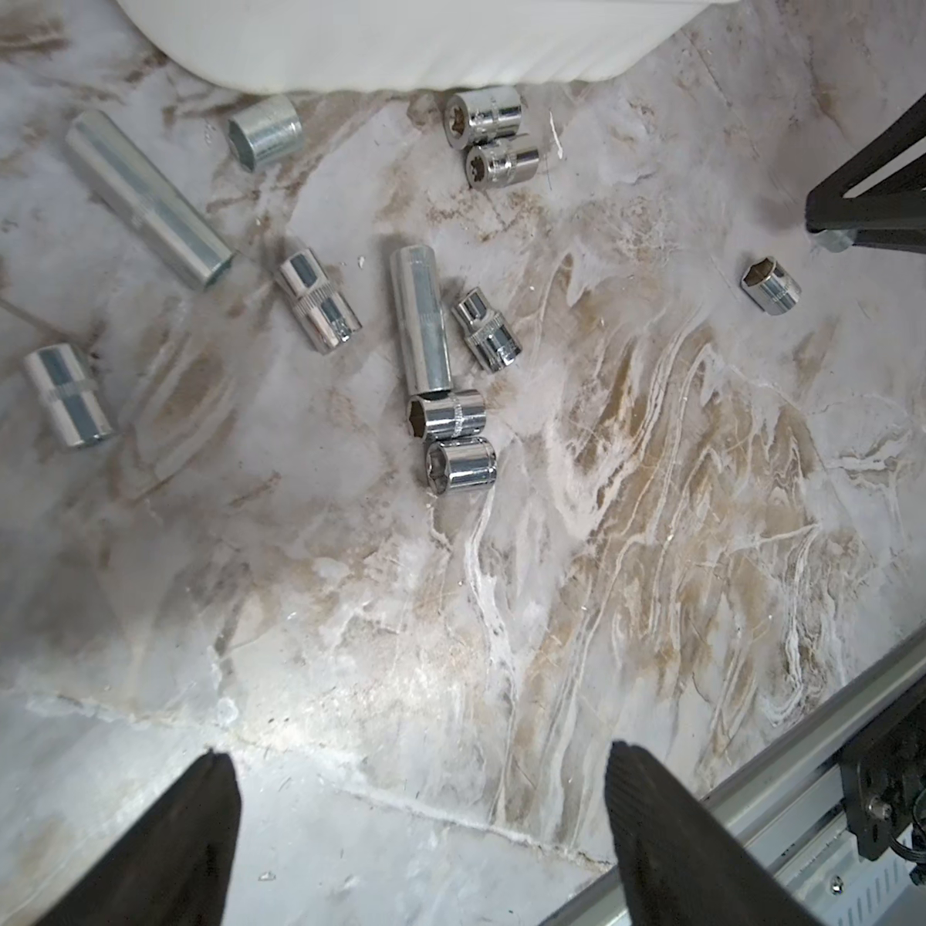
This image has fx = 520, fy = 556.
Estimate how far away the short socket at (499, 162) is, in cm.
20.1
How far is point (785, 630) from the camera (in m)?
0.29
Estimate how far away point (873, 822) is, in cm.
31.4
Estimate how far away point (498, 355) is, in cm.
19.6
